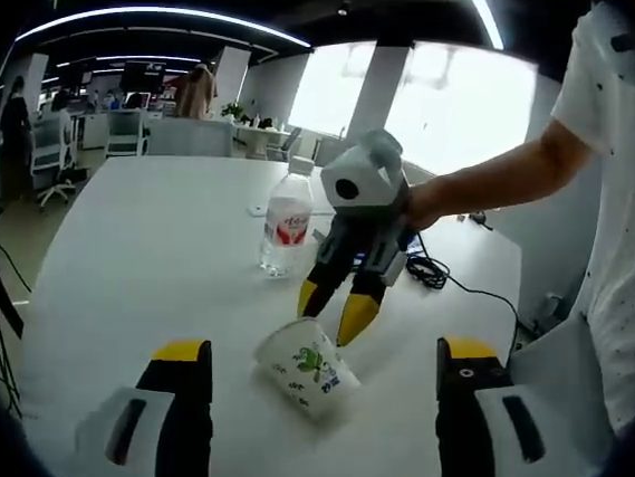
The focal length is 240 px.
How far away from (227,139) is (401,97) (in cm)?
255.3

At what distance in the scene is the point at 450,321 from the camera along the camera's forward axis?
0.359m

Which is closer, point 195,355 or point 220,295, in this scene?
point 195,355

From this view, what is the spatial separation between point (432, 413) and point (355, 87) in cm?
391.5

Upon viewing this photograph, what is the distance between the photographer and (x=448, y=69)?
6.533 feet

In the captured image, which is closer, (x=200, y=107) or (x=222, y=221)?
(x=222, y=221)

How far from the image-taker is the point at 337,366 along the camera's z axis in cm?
17.8

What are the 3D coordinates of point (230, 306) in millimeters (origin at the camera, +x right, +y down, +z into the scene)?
(-110, 85, 273)

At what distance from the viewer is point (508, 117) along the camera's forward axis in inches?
62.97

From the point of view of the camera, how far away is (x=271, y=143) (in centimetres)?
354.6

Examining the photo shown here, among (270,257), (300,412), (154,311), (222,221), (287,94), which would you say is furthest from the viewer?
(287,94)

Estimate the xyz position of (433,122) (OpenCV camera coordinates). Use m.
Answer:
(1.380, -1.396, 2.315)

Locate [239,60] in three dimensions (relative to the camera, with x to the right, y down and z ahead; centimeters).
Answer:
(-196.3, -436.0, 432.3)

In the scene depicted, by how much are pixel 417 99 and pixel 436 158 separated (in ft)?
2.727

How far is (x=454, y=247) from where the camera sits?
0.749 meters

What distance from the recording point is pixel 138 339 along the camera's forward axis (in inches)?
7.07

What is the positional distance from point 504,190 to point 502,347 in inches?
12.35

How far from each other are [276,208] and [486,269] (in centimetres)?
73.2

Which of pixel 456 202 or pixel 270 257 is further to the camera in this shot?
pixel 270 257

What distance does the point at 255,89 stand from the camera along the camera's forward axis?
5.243 metres

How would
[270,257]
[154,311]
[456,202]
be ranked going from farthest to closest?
1. [270,257]
2. [456,202]
3. [154,311]

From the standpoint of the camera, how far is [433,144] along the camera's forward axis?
2.365 meters

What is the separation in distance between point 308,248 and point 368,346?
0.777 feet
